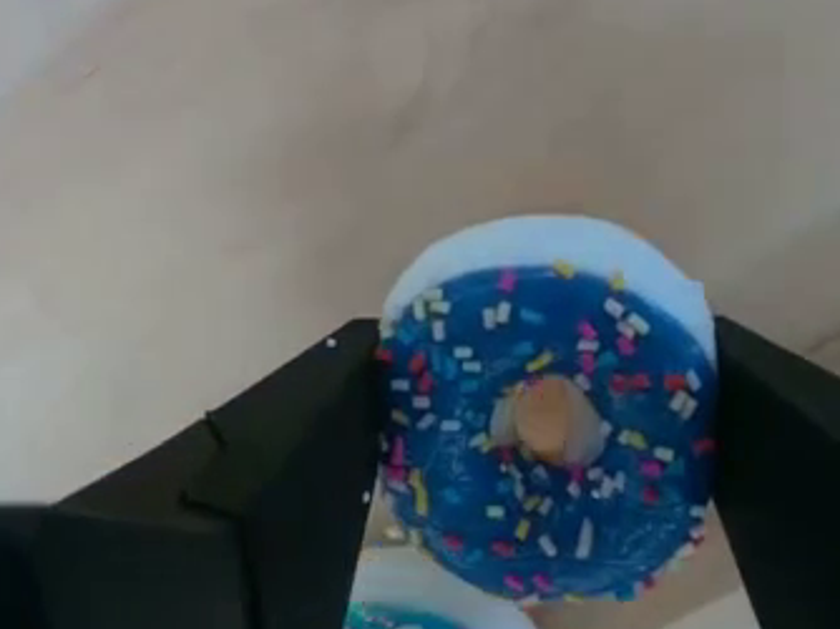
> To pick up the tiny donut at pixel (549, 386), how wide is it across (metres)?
0.037 m, roughly.
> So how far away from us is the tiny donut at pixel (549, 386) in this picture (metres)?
The camera is 0.092 m from the tiny donut at pixel (549, 386).
